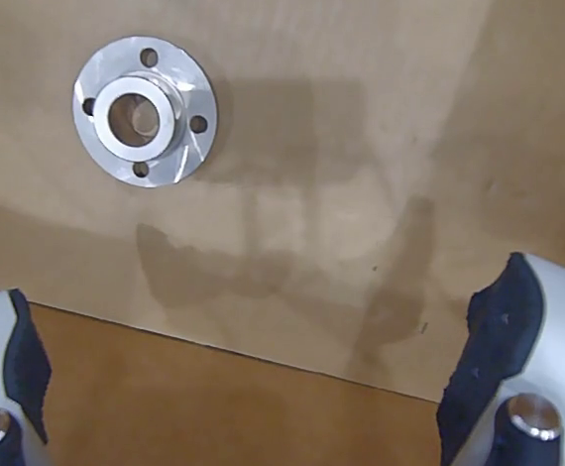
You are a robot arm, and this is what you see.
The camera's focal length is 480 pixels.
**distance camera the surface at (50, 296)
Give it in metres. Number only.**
0.216

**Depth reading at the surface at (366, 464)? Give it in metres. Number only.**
0.183

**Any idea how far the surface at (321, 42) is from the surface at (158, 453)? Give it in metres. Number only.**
0.160

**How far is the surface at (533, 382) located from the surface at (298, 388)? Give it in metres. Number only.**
0.149

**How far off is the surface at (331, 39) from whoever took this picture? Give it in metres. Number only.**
0.178

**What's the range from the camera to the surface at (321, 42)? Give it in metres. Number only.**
0.179

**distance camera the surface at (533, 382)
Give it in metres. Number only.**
0.079

